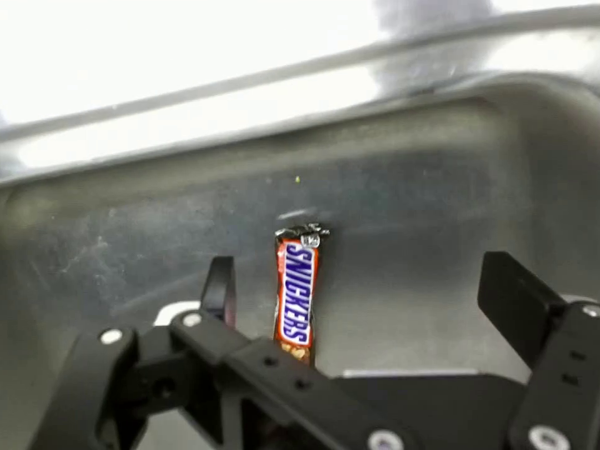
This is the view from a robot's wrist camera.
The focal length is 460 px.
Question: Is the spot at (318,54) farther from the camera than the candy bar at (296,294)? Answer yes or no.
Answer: no

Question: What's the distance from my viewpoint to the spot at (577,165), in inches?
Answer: 8.1 inches

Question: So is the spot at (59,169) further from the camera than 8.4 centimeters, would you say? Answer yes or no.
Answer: yes

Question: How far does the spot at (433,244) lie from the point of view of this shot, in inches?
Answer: 12.4 inches

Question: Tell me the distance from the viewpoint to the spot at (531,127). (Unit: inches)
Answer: 10.0 inches

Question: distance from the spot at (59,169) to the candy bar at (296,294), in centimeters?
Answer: 17.0 centimeters

